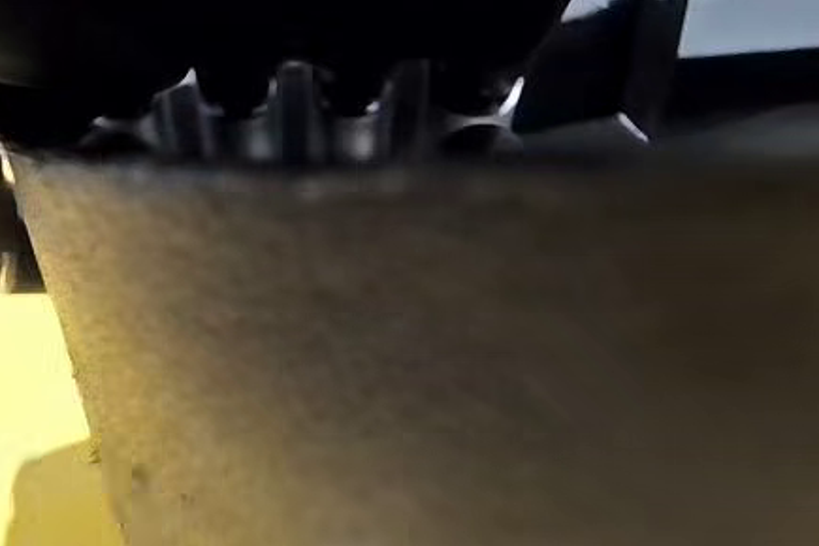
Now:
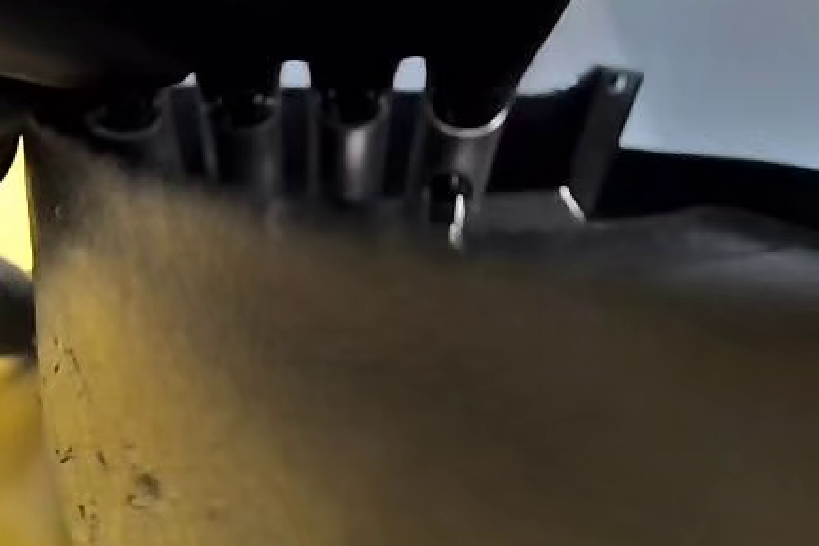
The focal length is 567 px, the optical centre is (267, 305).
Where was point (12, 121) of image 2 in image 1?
on the gripper
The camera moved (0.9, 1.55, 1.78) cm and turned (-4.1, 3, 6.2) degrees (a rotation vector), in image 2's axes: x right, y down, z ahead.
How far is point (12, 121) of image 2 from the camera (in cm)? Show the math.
Match in image 1: it moves with the camera, so can't triangulate
Depth by eye ≈ 8.0 cm
